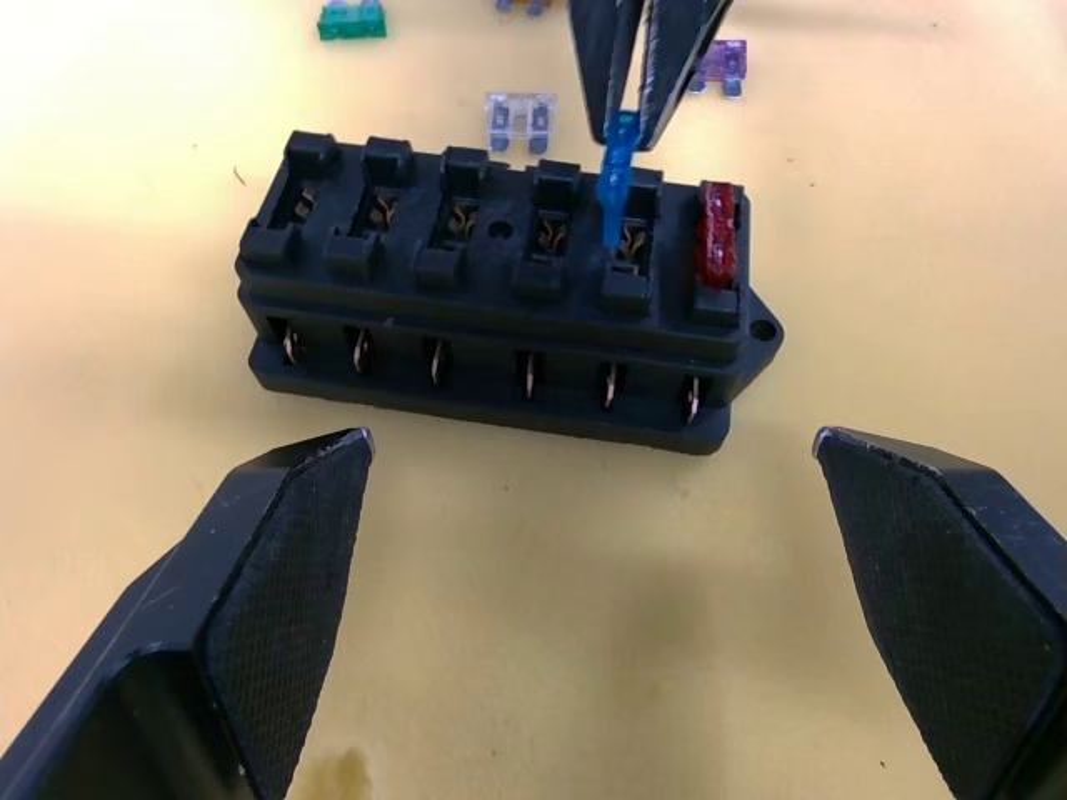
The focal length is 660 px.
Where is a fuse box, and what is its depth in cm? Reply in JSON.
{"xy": [502, 319], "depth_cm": 11.3}
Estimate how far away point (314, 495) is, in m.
0.079
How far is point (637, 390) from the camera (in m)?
0.121
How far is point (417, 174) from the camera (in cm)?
12.6
